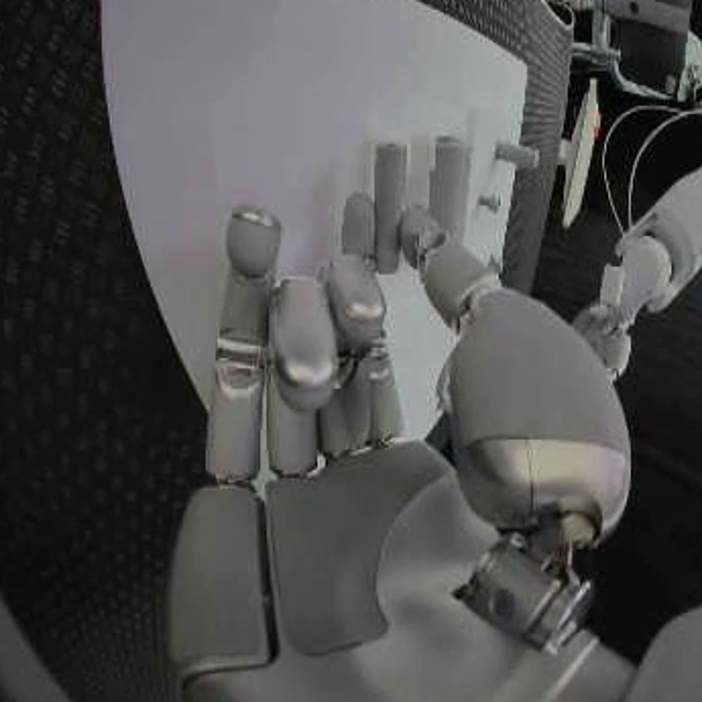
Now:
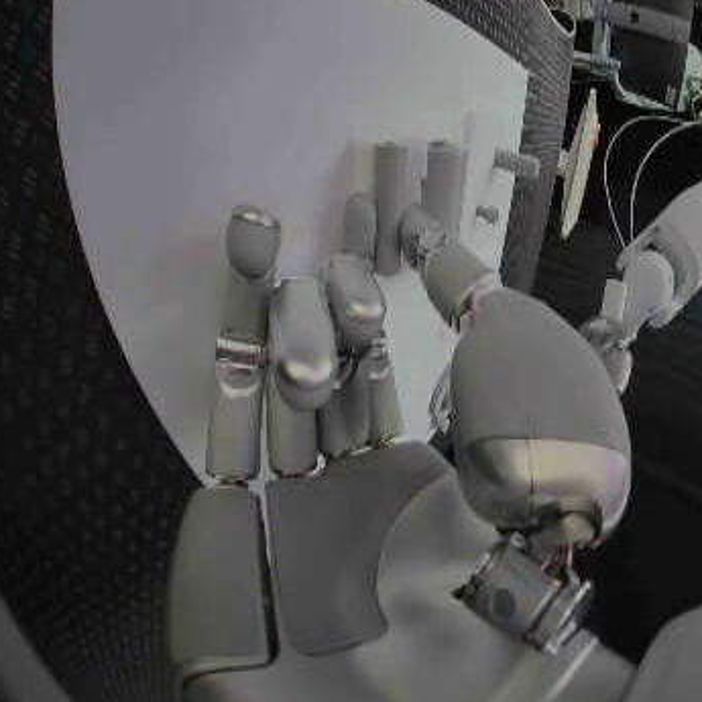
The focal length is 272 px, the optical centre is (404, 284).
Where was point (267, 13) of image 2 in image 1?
[294, 25]
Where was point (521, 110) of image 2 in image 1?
[521, 104]
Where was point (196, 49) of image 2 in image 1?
[233, 58]
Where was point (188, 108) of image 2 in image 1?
[227, 110]
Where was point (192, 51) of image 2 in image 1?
[229, 60]
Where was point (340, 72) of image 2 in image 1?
[357, 76]
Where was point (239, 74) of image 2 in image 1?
[270, 80]
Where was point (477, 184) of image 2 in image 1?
[479, 175]
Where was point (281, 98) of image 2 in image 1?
[307, 101]
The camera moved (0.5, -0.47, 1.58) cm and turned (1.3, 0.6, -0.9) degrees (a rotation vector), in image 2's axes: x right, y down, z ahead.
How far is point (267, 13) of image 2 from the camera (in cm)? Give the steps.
Match in image 1: (294, 25)
Lens distortion: too large to triangulate
Depth: about 7.3 cm
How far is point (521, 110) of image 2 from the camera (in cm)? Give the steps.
Match in image 1: (521, 104)
Lens distortion: too large to triangulate
Depth: about 29.7 cm
